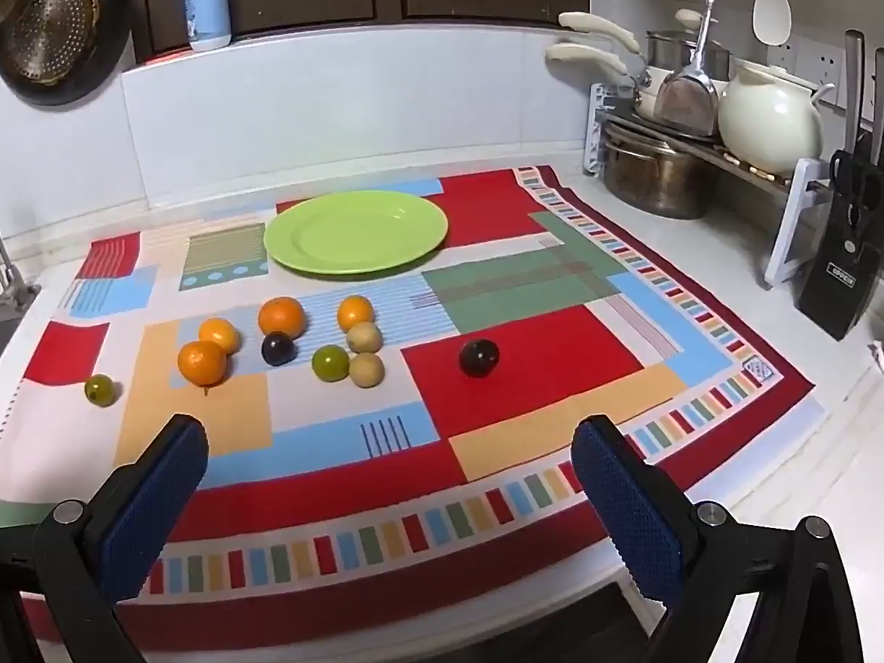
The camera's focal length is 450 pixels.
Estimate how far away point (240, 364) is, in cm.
35.5
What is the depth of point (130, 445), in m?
0.28
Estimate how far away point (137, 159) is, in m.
0.53
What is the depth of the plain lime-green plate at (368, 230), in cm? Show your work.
True size ≈ 21.4 cm
Opposite edges: (265, 240), (447, 224)
Size in the image = √((447 − 265)² + (240 − 224)²) = 183 px
Depth = focal length × true size ÷ size in the image = 450 × 21.4 ÷ 183 = 52.6 cm
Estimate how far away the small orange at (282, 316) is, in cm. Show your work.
True size ≈ 4.2 cm
Opposite edges: (258, 313), (306, 320)
Size in the image = √((306 − 258)² + (320 − 313)²) = 49 px
Depth = focal length × true size ÷ size in the image = 450 × 4.2 ÷ 49 = 38.6 cm
